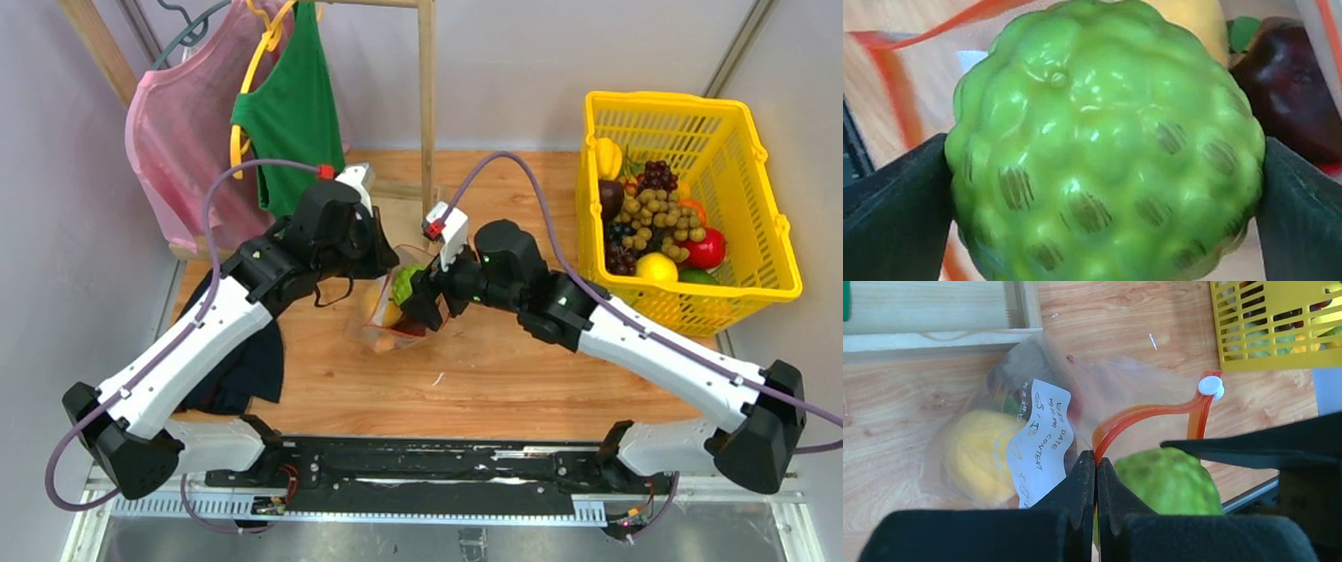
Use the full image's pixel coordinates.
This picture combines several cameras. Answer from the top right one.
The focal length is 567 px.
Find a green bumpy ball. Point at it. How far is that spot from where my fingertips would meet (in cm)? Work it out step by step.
Where the fingertips would meet: pixel (1105, 152), depth: about 14.9 cm
Green bumpy ball: pixel (1106, 154), depth: about 10.9 cm
Forward = object depth - fingertip depth = 10.9 - 14.9 = -4.0 cm
Right of the fingertips: about 0.2 cm
Down from the fingertips: about -0.5 cm
Total distance = sqrt(forward^2 + right^2 + down^2) = sqrt((-4.0)^2 + 0.2^2 + (-0.5)^2) = 4.0 cm
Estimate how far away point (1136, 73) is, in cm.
11.7
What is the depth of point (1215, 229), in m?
0.118
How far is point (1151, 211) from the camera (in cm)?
11.1
